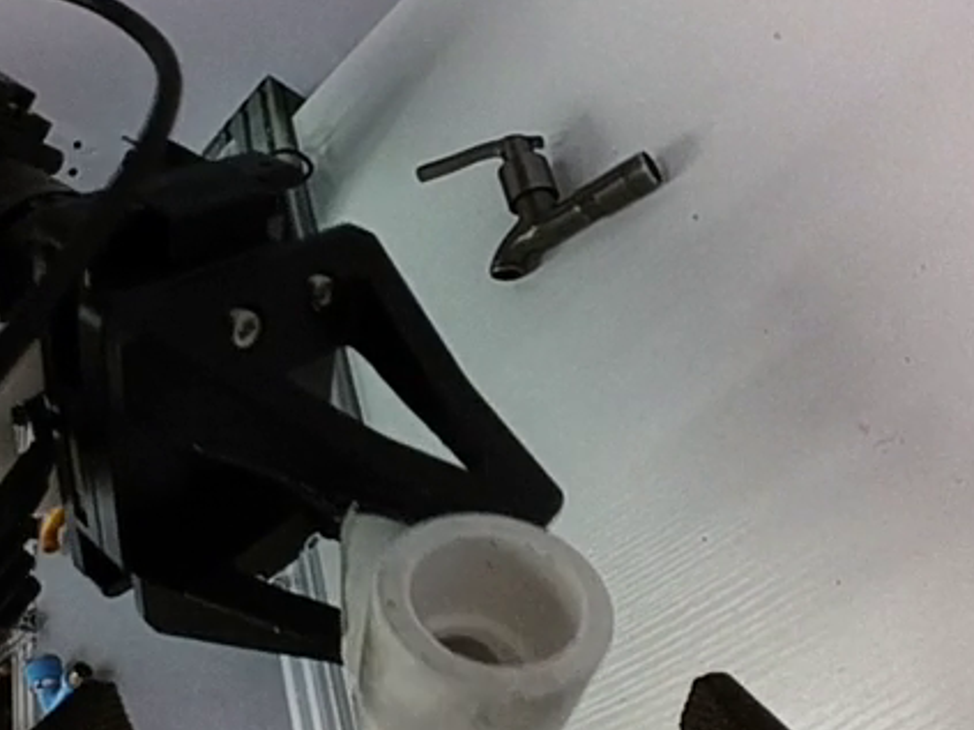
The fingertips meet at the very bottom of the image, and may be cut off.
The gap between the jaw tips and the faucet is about 344 millimeters.
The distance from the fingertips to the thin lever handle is 384 millimeters.
